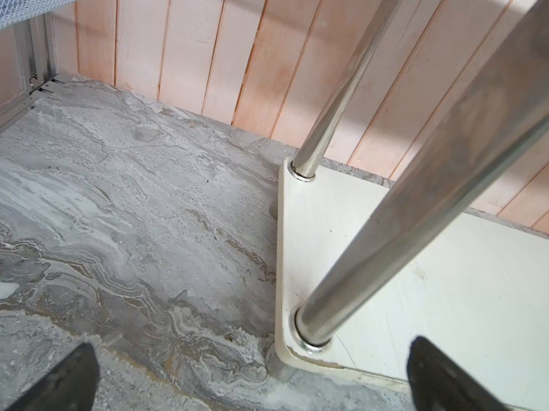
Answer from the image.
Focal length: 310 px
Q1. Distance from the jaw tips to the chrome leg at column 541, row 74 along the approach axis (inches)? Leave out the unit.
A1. 1.4

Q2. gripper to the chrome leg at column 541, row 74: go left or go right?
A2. right

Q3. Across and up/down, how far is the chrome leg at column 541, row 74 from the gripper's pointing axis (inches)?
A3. right: 3.4, up: 2.8

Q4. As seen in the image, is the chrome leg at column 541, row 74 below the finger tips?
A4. no

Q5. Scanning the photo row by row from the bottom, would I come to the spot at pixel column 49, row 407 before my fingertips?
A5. yes

